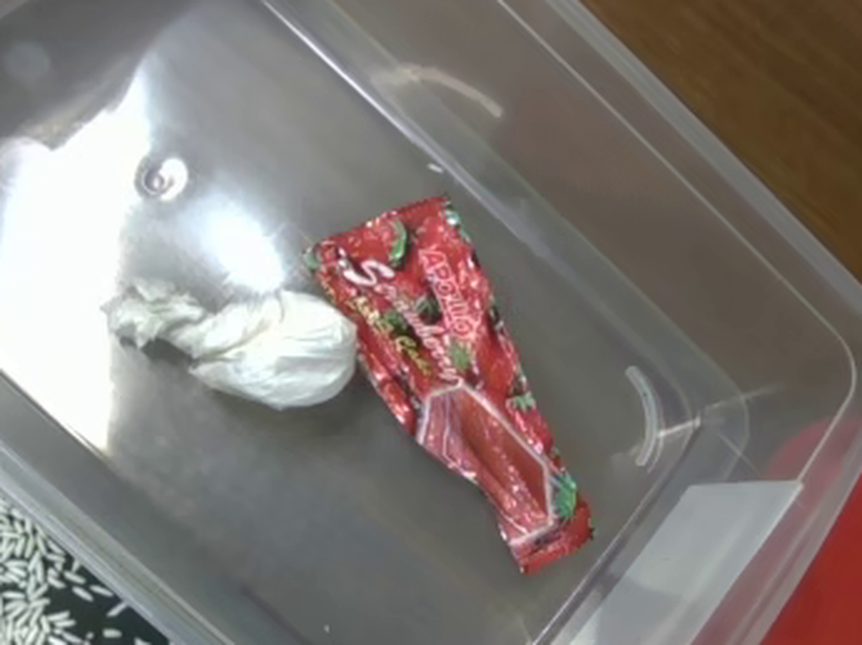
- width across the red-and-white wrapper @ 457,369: 1.8 in.
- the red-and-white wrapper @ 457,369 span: 5.3 in.
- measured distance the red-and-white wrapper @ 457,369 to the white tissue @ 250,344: 2.8 in.
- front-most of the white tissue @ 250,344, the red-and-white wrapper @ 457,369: The white tissue.
